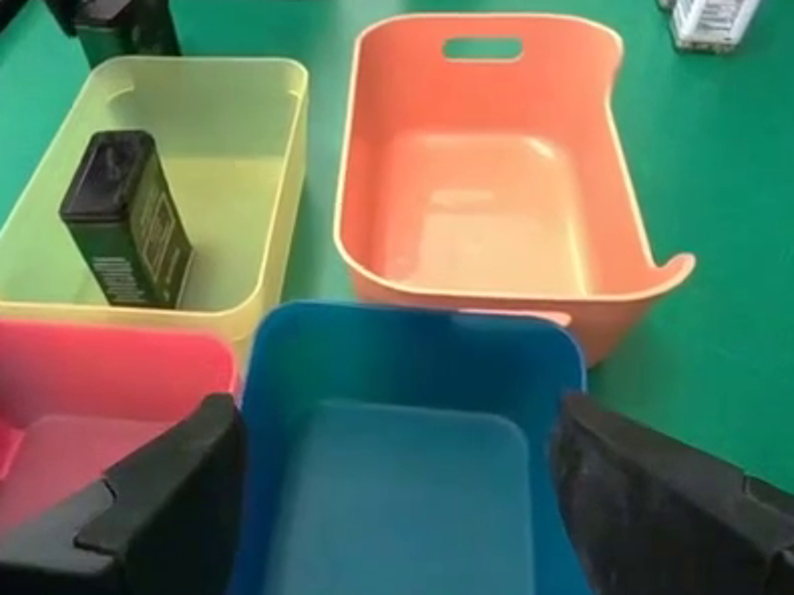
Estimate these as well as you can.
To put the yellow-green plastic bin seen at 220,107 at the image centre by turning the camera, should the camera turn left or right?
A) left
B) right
A) left

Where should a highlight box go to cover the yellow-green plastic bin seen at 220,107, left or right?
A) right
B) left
B) left

